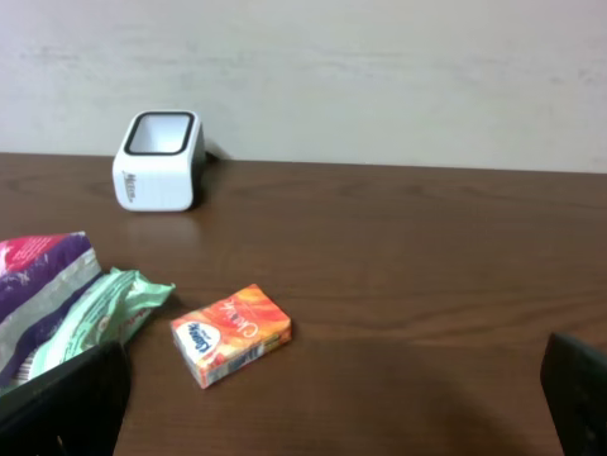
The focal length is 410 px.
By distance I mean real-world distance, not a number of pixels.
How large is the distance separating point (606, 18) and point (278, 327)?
54.7 centimetres

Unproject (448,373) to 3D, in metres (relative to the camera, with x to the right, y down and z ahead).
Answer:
(0.104, 0.104, 0.287)

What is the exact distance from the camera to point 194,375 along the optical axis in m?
0.289

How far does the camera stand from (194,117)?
1.705ft

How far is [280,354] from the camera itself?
1.007 feet

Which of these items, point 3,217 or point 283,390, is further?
point 3,217

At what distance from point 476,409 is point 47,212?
49.3 centimetres

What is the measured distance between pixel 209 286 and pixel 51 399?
0.306 metres

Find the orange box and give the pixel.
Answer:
(232, 332)

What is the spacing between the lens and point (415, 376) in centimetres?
28.6

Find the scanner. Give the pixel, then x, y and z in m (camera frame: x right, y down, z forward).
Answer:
(158, 160), at (-0.161, -0.076, 0.469)

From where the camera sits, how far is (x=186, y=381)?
28.8 centimetres

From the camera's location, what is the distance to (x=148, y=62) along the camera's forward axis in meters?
0.566

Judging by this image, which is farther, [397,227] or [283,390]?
[397,227]

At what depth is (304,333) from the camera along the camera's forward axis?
0.323m

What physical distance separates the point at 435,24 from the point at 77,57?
1.573 feet

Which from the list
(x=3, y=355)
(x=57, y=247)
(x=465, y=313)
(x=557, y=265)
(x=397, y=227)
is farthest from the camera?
(x=397, y=227)

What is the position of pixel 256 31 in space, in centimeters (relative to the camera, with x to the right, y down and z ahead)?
(-6.0, -25.4, 53.2)

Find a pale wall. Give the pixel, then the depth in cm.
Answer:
(434, 63), 52.9 cm

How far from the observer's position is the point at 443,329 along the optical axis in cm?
32.3
